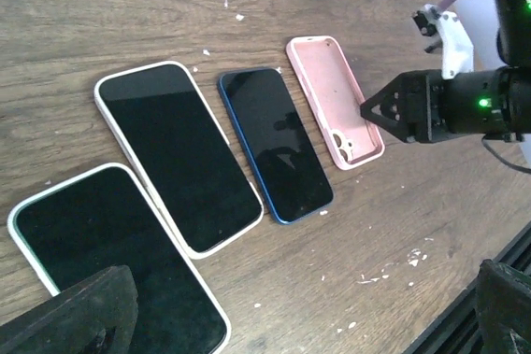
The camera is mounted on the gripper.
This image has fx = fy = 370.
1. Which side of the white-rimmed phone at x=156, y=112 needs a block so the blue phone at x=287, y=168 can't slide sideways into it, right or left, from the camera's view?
Right
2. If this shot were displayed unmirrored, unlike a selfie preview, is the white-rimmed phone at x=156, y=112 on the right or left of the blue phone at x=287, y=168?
Left
